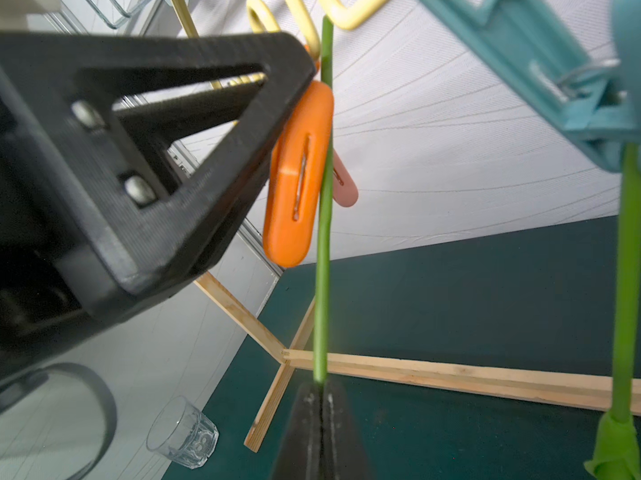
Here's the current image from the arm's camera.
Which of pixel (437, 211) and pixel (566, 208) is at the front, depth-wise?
pixel (566, 208)

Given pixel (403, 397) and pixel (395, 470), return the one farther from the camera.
pixel (403, 397)

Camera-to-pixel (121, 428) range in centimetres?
~56.8 centimeters

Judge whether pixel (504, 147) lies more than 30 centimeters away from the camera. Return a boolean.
true

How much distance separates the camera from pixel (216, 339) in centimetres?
~71.5 centimeters

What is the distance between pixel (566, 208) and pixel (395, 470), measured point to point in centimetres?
~41.7 centimeters

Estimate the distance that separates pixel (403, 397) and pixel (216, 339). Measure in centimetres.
~47.4 centimeters

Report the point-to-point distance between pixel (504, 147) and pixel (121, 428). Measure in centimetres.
~80.4 centimeters

